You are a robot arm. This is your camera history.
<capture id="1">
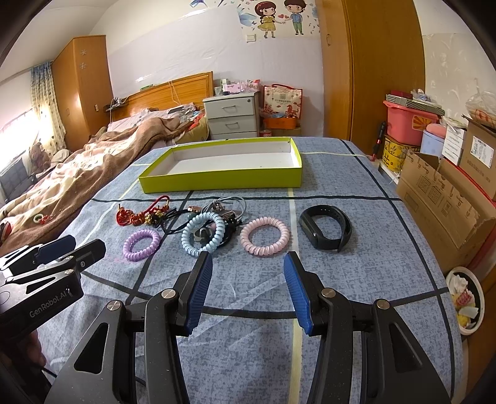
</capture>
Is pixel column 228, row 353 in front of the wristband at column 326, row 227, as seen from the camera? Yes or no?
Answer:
yes
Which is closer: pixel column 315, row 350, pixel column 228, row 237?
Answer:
pixel column 315, row 350
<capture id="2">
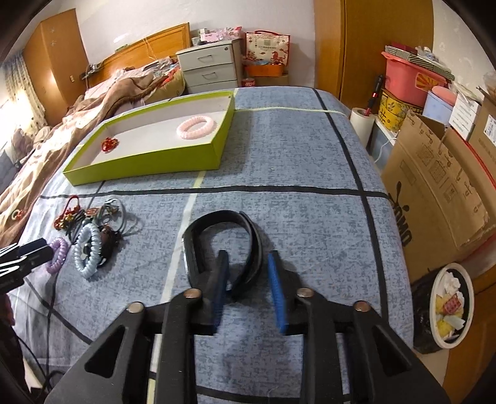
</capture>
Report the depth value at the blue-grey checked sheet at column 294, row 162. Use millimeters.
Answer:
184
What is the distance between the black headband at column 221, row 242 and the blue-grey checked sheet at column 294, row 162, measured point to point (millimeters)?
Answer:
107
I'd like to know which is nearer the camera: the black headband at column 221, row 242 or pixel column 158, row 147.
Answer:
black headband at column 221, row 242
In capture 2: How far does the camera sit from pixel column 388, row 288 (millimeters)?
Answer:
100
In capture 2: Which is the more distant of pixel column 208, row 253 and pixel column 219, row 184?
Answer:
pixel column 219, row 184
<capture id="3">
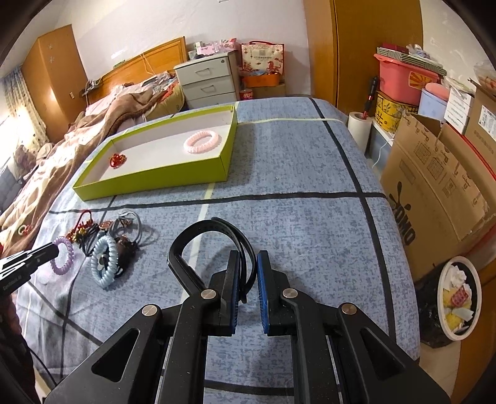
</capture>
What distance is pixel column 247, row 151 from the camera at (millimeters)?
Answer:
236
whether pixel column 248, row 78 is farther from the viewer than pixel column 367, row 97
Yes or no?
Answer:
yes
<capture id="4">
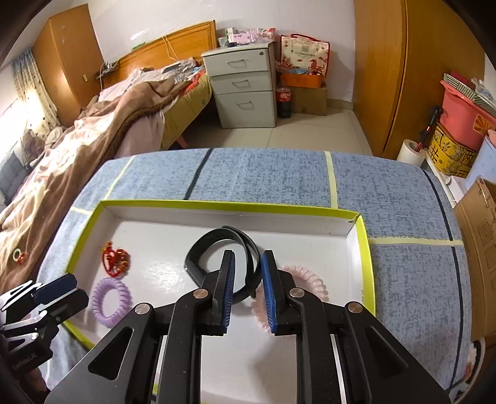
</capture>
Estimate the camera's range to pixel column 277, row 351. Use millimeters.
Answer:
104
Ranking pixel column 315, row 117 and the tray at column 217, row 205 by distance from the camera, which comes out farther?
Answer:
pixel column 315, row 117
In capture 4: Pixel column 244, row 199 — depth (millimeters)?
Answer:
189
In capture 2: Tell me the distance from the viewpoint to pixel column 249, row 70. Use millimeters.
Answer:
1205
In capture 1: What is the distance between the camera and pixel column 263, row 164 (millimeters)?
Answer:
349
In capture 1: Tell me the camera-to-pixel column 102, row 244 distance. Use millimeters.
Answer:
136
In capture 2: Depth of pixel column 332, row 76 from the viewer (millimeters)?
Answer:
817
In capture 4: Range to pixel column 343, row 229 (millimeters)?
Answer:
142
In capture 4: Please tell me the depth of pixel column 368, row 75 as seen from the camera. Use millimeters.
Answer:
759
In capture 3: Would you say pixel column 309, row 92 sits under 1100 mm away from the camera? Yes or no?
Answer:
no
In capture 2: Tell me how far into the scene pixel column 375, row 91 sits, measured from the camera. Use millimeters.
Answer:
660
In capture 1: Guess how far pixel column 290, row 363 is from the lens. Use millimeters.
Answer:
99
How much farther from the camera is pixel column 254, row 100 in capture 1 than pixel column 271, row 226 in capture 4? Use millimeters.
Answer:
1107
